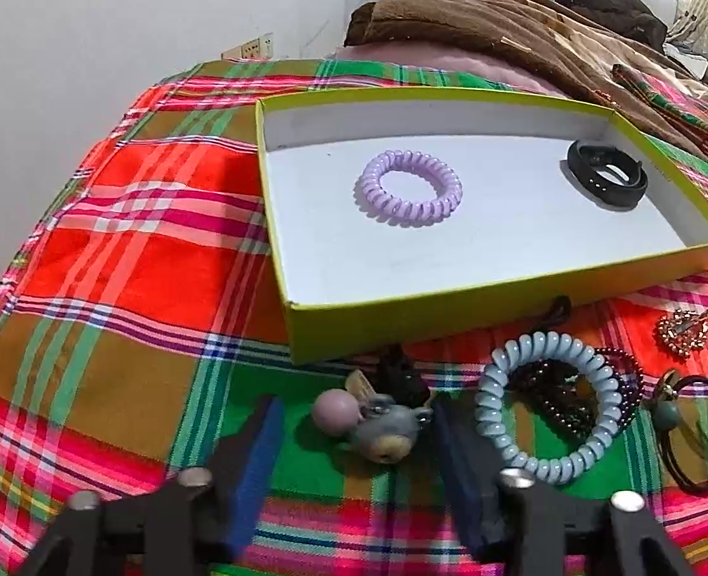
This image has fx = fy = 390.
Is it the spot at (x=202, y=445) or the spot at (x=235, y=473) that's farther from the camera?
Looks like the spot at (x=202, y=445).
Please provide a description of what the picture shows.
A shallow green-edged box with a white interior holds a purple coil hair tie and a black band, while a grey coil hair tie and other accessories lie in front of it on a colourful plaid cloth near a gripper.
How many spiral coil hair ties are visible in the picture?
Two
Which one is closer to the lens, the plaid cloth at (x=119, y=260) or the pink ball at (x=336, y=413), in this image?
The pink ball.
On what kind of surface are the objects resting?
A colourful plaid cloth
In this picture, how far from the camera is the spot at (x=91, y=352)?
4.9 inches.
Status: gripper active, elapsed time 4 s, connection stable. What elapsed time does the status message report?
4 s
